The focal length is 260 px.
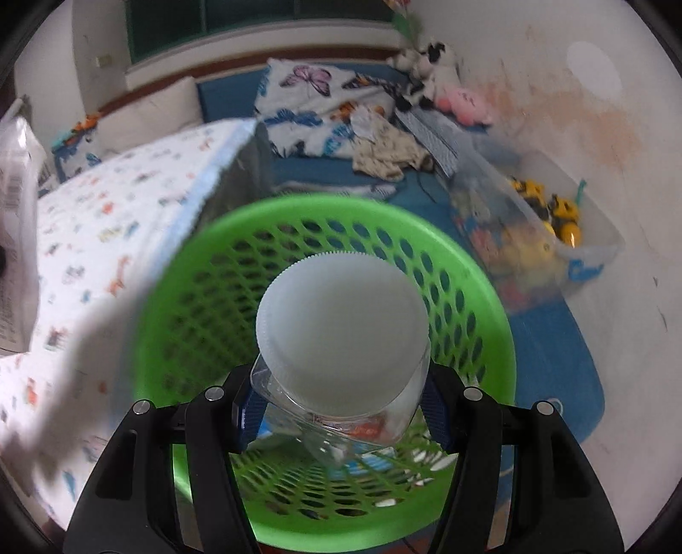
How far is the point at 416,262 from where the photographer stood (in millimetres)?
240

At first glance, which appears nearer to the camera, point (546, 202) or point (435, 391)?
point (435, 391)

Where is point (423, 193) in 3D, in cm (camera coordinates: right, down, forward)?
(25.6, -26.1, 78.8)

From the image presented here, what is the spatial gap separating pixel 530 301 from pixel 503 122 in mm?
654

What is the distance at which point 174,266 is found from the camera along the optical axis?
172 mm

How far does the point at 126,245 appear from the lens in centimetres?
21.5

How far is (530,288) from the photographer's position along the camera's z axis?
0.426 meters

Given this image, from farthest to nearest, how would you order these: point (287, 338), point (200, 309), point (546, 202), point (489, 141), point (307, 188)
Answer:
1. point (307, 188)
2. point (489, 141)
3. point (546, 202)
4. point (200, 309)
5. point (287, 338)

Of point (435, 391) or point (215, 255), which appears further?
point (215, 255)

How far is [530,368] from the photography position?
425 millimetres

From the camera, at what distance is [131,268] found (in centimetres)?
19.5

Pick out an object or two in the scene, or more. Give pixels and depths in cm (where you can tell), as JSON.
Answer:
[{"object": "green perforated basket", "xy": [179, 307], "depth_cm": 17.5}, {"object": "clear plastic bottle", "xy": [341, 328]}]

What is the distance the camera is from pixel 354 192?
2.496ft

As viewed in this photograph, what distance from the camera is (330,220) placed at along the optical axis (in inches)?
9.56

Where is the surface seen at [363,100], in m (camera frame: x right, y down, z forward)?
(0.084, -0.726, 0.922)

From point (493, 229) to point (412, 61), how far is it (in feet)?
3.101

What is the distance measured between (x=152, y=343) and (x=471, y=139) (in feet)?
2.433

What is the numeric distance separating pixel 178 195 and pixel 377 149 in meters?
0.765
